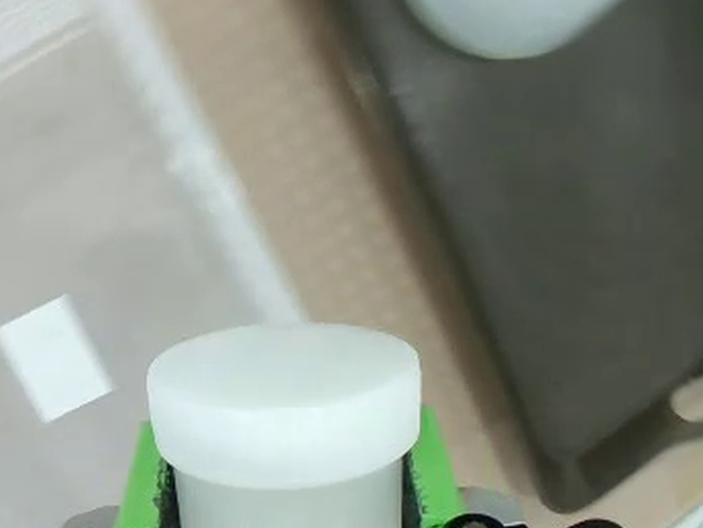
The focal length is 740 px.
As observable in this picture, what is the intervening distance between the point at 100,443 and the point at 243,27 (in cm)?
20.4

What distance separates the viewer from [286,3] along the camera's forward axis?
0.32 metres

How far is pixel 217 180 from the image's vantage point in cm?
25.7

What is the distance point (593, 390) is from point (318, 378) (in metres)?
0.31

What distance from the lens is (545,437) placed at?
392 millimetres

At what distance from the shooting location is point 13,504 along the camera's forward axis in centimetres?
32.2

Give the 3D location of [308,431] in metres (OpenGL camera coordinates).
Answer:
(-0.006, -0.026, -0.112)

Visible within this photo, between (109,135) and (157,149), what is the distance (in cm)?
2.2

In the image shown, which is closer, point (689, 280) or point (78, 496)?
point (78, 496)

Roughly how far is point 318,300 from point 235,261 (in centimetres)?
4.4

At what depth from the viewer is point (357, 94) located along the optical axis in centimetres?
33.4

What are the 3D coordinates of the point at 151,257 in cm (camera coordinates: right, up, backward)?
(-8.9, 0.3, -32.1)

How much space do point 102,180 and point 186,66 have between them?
0.06 metres

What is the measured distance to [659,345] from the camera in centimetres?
40.5

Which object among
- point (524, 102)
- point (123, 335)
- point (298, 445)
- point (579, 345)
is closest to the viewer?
point (298, 445)

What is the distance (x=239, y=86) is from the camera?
1.046 feet

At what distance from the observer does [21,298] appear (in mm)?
307

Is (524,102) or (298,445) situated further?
(524,102)

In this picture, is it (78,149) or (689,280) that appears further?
(689,280)

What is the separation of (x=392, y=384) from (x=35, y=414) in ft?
0.83

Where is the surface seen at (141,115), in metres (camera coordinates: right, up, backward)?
(-0.090, 0.065, -0.307)

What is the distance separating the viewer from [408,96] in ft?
1.10

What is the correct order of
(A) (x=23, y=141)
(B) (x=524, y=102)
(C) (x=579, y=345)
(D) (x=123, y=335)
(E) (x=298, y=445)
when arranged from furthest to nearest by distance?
(C) (x=579, y=345) > (B) (x=524, y=102) > (D) (x=123, y=335) > (A) (x=23, y=141) > (E) (x=298, y=445)
